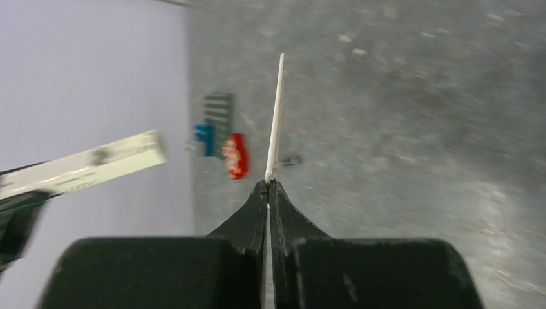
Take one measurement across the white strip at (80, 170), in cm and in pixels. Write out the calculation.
Real size ≈ 3.2 cm
Endpoints: (76, 154), (85, 187)
Apparent size = √((85 - 76)² + (187 - 154)²) = 34 px
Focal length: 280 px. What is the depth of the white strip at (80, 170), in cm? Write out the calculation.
Depth = focal length · real size / apparent size = 280 · 3.2 / 34 = 26.4 cm
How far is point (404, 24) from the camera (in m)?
0.220
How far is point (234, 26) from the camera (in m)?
0.499
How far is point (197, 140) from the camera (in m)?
0.590
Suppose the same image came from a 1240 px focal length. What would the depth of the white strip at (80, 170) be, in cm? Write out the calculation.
Depth = focal length · real size / apparent size = 1240 · 3.2 / 34 = 116.7 cm
